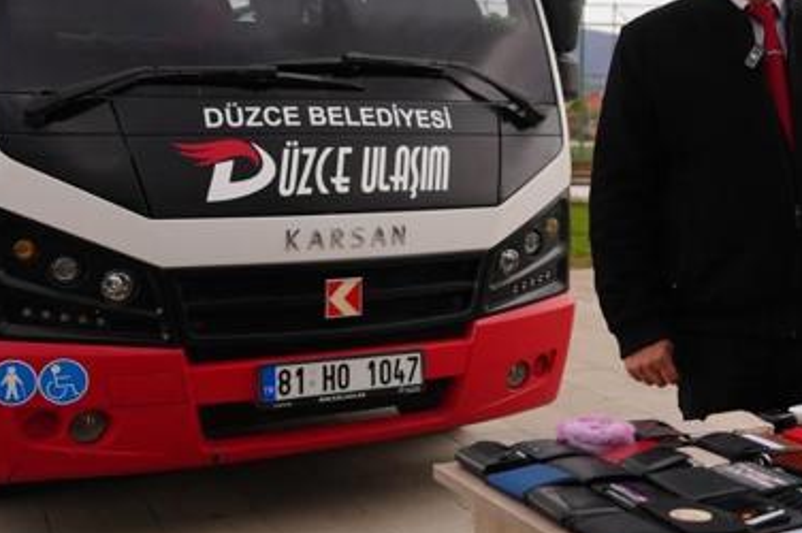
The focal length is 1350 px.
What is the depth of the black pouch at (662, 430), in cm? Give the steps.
Edge pixels: (634, 428), (686, 436)
Physical size ≈ 9.4 cm
Size in the image = √((686 - 634)² + (436 - 428)²) = 53 px
Depth = focal length × physical size / size in the image = 1350 × 9.4 / 53 = 239.4 cm
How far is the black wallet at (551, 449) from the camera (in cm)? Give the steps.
Edge pixels: (515, 445), (580, 452)
Physical size ≈ 11.0 cm
Size in the image = √((580 - 515)² + (452 - 445)²) = 65 px
Depth = focal length × physical size / size in the image = 1350 × 11.0 / 65 = 228.5 cm
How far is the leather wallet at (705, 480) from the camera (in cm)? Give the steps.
Edge pixels: (655, 471), (741, 496)
Physical size ≈ 13.9 cm
Size in the image = √((741 - 655)² + (496 - 471)²) = 90 px
Depth = focal length × physical size / size in the image = 1350 × 13.9 / 90 = 208.5 cm
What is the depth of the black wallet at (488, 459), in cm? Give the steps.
Edge pixels: (460, 466), (519, 447)
Physical size ≈ 10.3 cm
Size in the image = √((519 - 460)² + (466 - 447)²) = 62 px
Depth = focal length × physical size / size in the image = 1350 × 10.3 / 62 = 224.3 cm
